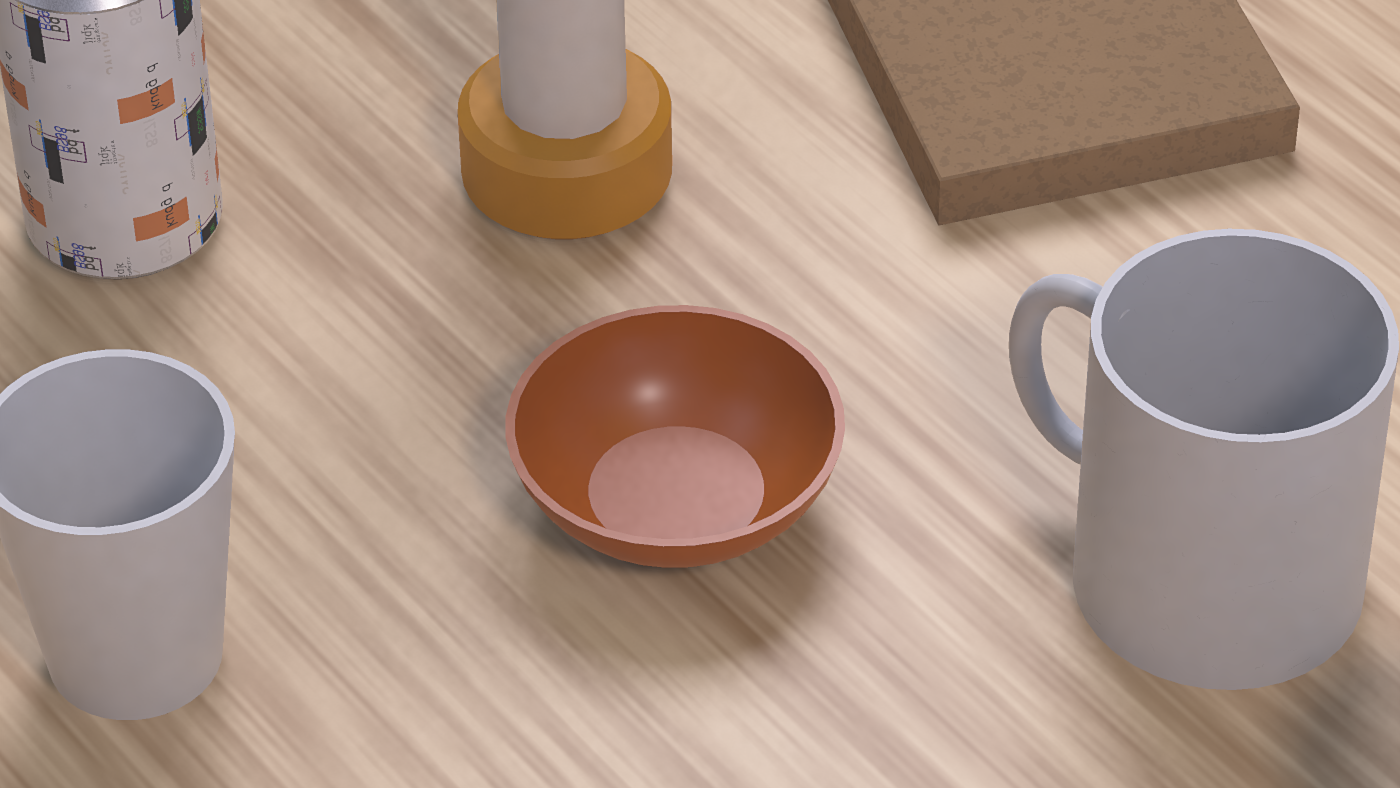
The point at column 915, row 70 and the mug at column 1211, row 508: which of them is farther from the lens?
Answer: the point at column 915, row 70
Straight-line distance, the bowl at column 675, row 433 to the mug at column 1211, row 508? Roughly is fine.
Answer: 0.2 metres
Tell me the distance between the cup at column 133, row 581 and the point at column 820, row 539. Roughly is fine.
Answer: 0.2 metres
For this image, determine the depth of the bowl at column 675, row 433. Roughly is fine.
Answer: 1.4 metres
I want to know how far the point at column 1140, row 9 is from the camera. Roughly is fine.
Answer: 1.5 metres
